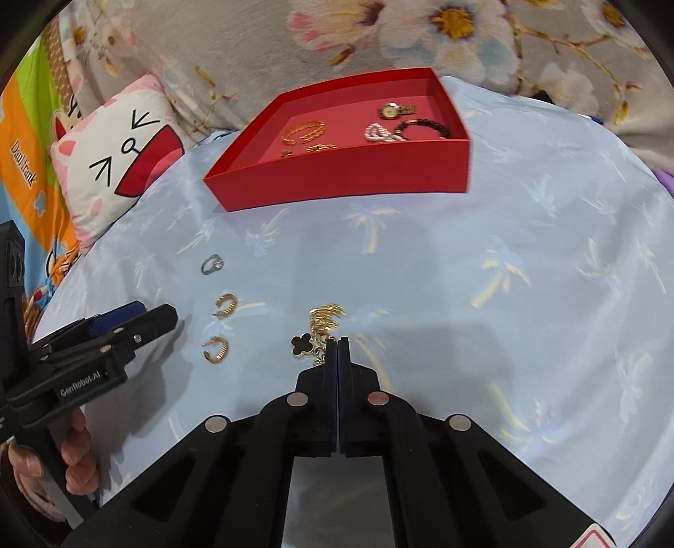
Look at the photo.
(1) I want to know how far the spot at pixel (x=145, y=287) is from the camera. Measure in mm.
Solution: Approx. 214 mm
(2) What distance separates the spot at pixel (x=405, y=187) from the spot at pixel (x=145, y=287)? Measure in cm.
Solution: Approx. 27 cm
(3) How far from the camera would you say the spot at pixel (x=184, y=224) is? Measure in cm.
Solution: Approx. 27 cm
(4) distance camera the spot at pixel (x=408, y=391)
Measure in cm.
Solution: Approx. 11 cm
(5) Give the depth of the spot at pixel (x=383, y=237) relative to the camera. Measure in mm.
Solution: Approx. 176 mm
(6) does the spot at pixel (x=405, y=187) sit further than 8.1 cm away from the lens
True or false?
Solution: True
